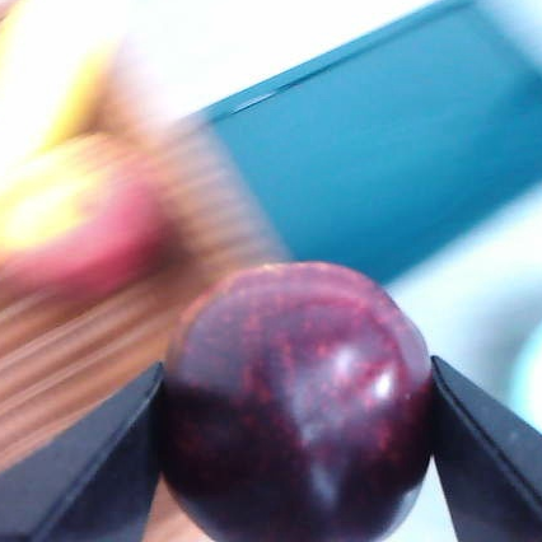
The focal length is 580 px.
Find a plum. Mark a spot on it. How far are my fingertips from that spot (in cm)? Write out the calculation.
Where the fingertips would meet: at (304, 376), depth ~ 12.3 cm
Plum: at (299, 401), depth ~ 9.3 cm
Forward = object depth - fingertip depth = 9.3 - 12.3 = -3.0 cm
Right of the fingertips ~ -0.1 cm
Down from the fingertips ~ -0.3 cm
Straight-line distance = sqrt(forward**2 + right**2 + down**2) = sqrt((-3.0)**2 + (-0.1)**2 + (-0.3)**2) = 3.0 cm
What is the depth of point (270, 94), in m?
0.380
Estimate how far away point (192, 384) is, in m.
0.102
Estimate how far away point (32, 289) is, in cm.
26.4
